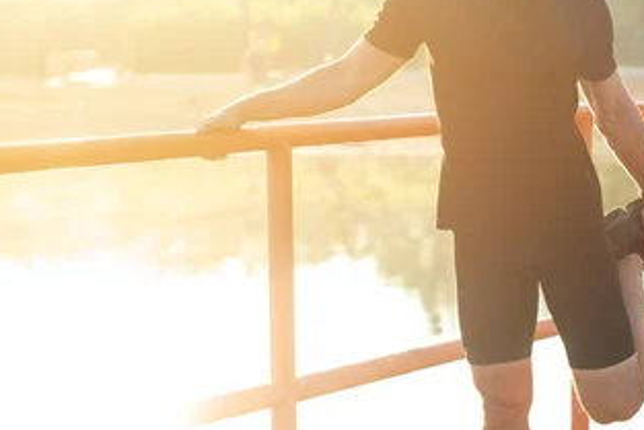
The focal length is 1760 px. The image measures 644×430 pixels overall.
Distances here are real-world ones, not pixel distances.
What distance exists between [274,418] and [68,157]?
0.78m

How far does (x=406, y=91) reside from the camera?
122 ft

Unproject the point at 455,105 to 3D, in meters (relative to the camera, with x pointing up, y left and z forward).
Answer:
(0.22, -0.27, 3.47)

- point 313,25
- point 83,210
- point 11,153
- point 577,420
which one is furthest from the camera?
point 313,25

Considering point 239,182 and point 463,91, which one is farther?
point 239,182

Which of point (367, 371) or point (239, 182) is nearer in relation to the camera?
point (367, 371)

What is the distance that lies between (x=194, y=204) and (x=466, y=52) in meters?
18.8

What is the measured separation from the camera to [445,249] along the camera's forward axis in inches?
691

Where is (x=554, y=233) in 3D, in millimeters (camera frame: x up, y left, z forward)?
(-37, -465, 3498)

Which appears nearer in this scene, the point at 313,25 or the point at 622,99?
the point at 622,99

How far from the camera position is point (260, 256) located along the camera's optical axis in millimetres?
16777

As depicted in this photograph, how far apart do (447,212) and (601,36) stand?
0.47m

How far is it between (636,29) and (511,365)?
2071 inches

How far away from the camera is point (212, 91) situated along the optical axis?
40266 mm

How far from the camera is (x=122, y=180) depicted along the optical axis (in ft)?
88.8

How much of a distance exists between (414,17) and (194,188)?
2160 cm

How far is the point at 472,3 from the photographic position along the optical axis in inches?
134

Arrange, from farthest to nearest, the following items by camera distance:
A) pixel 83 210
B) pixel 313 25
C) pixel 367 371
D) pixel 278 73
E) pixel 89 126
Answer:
pixel 313 25 → pixel 278 73 → pixel 89 126 → pixel 83 210 → pixel 367 371

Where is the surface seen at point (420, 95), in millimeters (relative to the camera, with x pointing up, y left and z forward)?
(2417, -1999, 35492)

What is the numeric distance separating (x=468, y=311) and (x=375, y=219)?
53.8ft

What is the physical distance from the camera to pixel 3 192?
84.8ft

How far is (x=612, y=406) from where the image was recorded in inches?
143

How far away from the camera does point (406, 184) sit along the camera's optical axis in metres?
24.5
